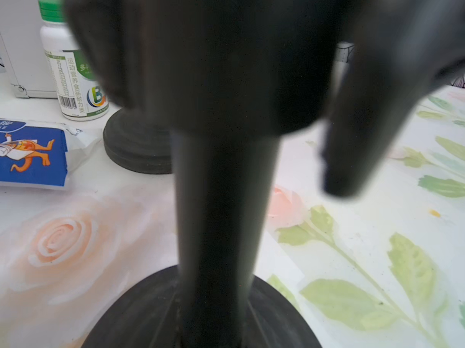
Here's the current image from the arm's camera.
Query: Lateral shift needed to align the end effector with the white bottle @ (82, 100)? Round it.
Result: Left: 14 centimeters.
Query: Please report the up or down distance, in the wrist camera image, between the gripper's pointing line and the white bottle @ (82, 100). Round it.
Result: Up: 2 centimeters.
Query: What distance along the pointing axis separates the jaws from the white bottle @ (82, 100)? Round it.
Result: About 21 centimeters.
